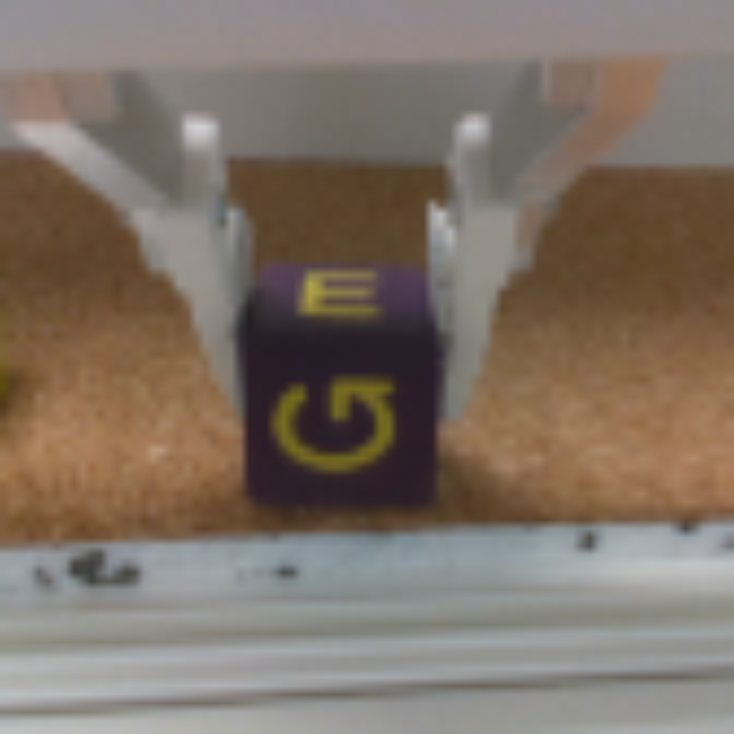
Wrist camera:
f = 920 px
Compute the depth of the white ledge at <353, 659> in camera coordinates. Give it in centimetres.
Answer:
17.0 cm, roughly.
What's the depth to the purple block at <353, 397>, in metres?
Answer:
Maybe 0.173 m.
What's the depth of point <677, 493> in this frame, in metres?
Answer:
Point <677, 493> sits about 0.206 m away.
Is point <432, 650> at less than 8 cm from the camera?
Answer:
no
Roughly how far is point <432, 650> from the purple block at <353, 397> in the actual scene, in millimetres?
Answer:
My estimate is 50 mm.
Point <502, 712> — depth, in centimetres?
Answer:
I'd estimate 16.1 cm.
